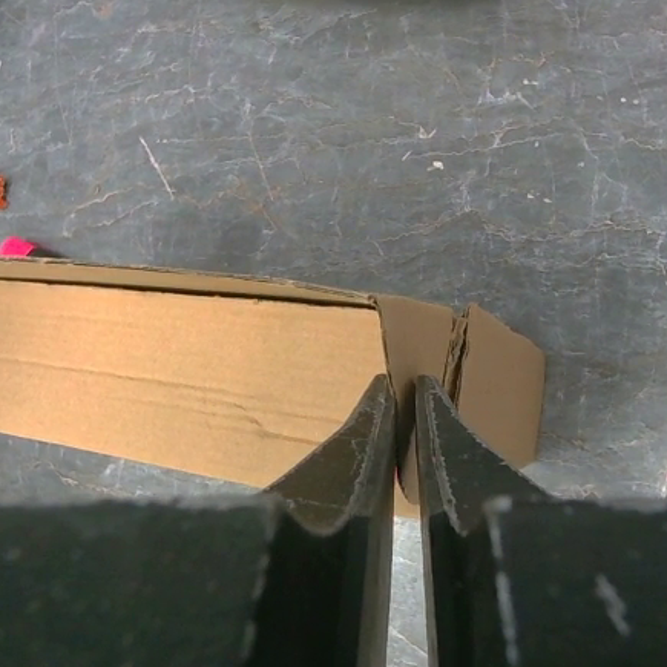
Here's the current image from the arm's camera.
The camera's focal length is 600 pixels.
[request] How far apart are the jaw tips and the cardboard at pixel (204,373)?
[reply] 0.082 meters
